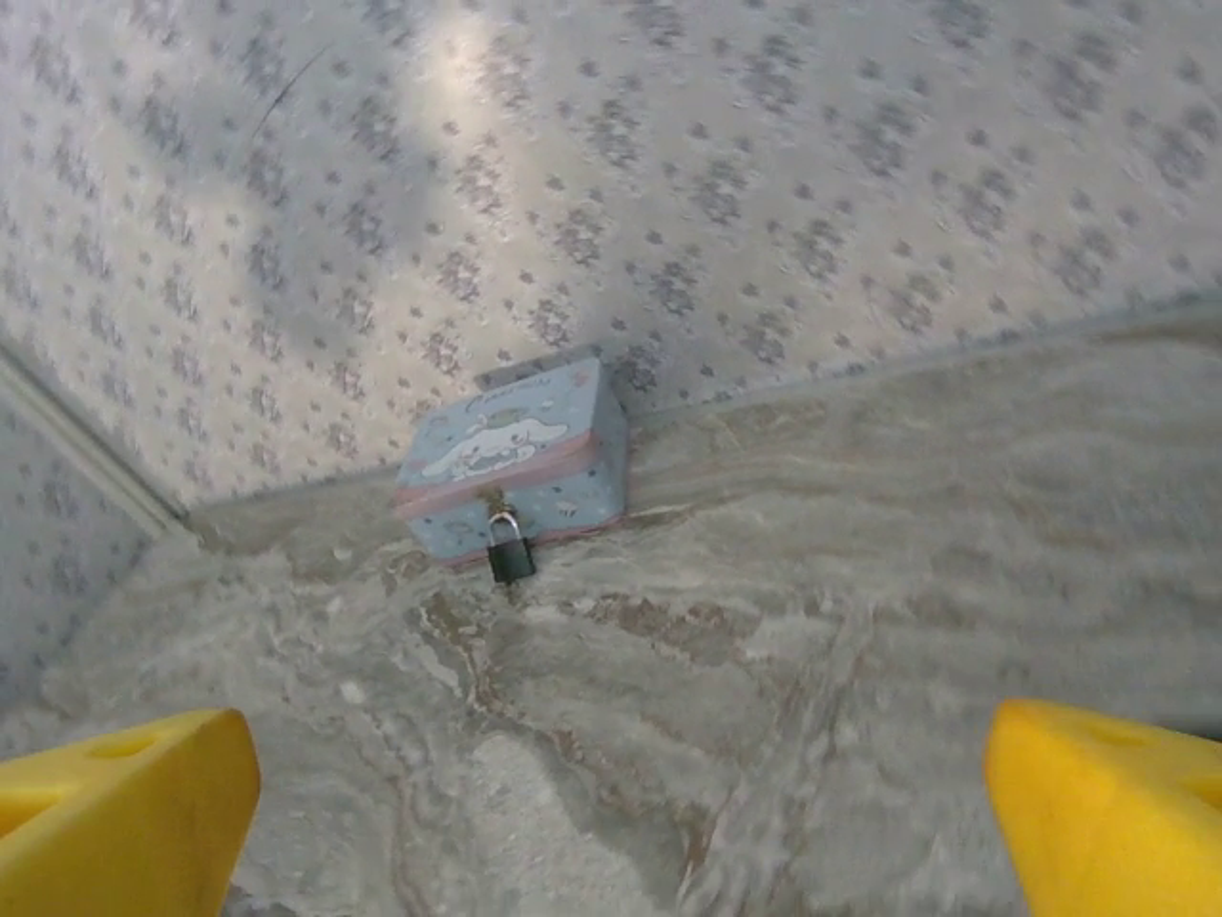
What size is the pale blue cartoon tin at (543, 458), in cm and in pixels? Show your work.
Real size ≈ 18.5 cm
Edges: (398, 504), (626, 433)
Size in the image = √((626 - 398)² + (504 - 433)²) = 239 px
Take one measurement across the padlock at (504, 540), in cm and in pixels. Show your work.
Real size ≈ 5.3 cm
Edges: (496, 512), (516, 580)
Size in the image = √((516 - 496)² + (580 - 512)²) = 71 px
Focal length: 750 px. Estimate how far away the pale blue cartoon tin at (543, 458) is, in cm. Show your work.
Depth = focal length · real size / size in the image = 750 · 18.5 / 239 = 58.1 cm
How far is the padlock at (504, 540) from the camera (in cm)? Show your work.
Depth = focal length · real size / size in the image = 750 · 5.3 / 71 = 56.0 cm
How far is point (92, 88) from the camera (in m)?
0.59
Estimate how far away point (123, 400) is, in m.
0.83
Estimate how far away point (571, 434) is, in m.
0.55
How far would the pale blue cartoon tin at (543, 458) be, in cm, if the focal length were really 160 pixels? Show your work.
Depth = focal length · real size / size in the image = 160 · 18.5 / 239 = 12.4 cm
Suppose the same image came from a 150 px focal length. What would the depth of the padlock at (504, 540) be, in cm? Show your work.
Depth = focal length · real size / size in the image = 150 · 5.3 / 71 = 11.2 cm
